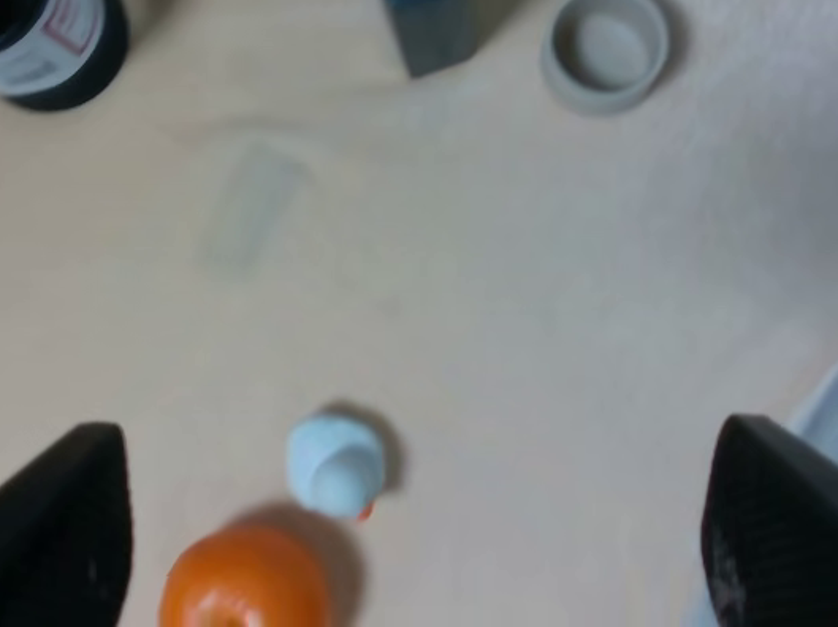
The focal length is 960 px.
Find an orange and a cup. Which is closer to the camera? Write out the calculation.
Orange: at (246, 575), depth ≈ 41.5 cm
Cup: at (605, 48), depth ≈ 46.8 cm
Compare the depths: 41.5 < 46.8
Closer: orange
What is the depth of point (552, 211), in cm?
46.3
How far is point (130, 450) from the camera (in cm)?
47.3
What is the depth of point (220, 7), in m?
0.494
